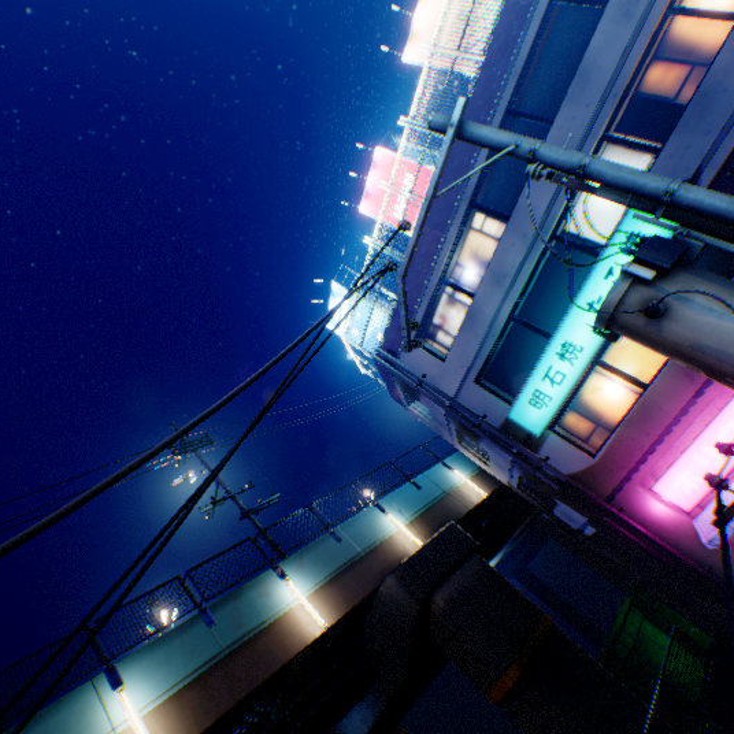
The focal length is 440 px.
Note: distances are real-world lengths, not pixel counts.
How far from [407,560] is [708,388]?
997 centimetres

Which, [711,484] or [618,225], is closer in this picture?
[711,484]

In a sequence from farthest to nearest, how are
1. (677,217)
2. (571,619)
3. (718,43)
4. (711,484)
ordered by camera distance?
1. (571,619)
2. (718,43)
3. (677,217)
4. (711,484)

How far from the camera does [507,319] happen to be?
1538 cm

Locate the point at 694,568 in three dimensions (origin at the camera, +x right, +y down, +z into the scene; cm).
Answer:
(924, 573, 1257)

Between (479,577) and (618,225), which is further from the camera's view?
(479,577)

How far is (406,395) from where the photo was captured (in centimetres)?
2020

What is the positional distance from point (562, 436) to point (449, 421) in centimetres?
425

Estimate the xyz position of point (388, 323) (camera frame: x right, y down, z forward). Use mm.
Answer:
(881, -1783, 18781)

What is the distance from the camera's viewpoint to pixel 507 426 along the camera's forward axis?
626 inches

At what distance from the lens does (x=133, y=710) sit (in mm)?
9266

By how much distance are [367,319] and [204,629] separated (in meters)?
14.2

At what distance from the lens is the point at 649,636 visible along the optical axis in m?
30.0

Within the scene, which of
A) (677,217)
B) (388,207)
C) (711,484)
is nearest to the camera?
(711,484)

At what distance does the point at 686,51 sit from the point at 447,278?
27.7ft

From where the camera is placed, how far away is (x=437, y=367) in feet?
57.0

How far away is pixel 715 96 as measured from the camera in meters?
11.2

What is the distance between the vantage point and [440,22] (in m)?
15.3

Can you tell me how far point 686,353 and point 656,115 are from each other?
11656mm

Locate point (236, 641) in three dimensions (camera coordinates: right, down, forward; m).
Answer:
(-3.56, 7.51, 11.34)

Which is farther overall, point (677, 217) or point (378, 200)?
point (378, 200)

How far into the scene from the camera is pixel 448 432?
19290mm

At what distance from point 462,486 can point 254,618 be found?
36.8ft
